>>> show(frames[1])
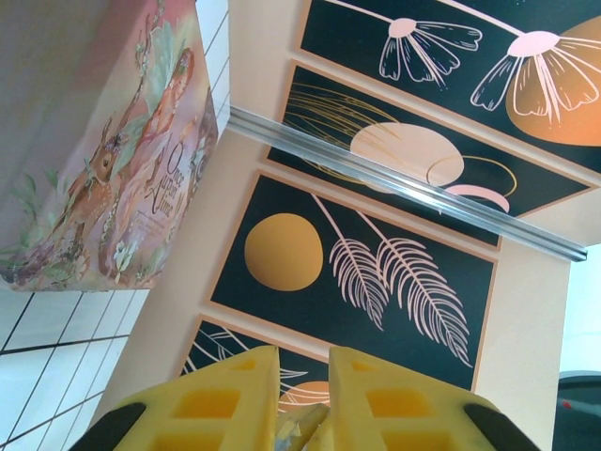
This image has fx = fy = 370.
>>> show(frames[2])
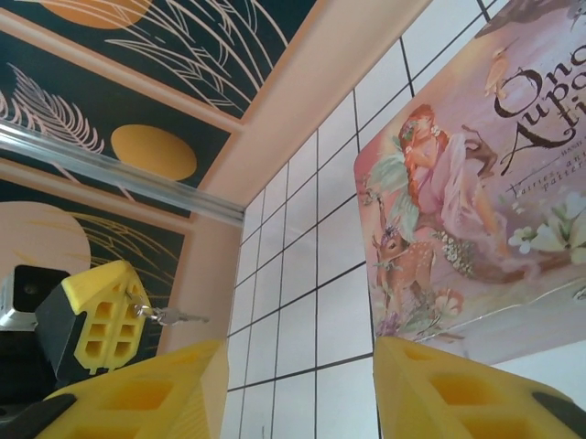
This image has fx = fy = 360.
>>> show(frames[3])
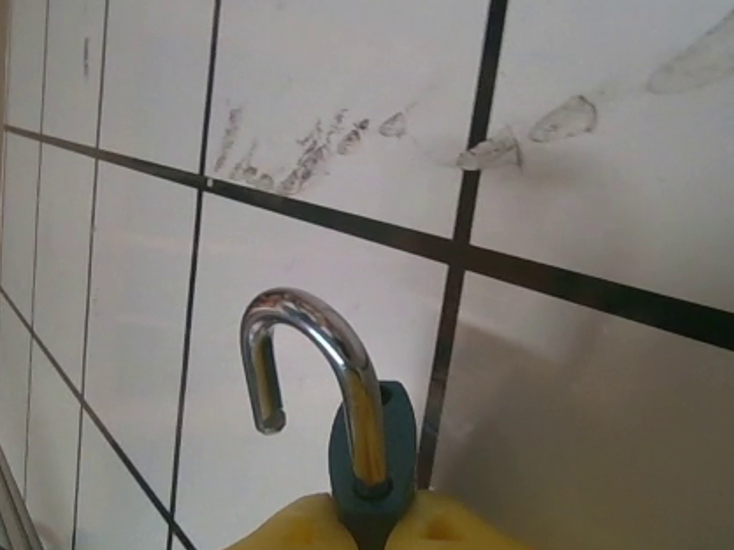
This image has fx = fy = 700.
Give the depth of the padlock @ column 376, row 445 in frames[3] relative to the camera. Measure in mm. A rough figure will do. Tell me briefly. Somewhere near 84 mm.
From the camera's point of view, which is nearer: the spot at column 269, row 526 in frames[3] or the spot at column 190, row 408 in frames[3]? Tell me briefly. The spot at column 269, row 526 in frames[3], it seems.
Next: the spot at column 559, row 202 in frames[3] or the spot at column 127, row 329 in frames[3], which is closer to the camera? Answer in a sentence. The spot at column 559, row 202 in frames[3] is closer to the camera.
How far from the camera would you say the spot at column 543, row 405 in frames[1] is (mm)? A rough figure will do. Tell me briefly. 840 mm, roughly.
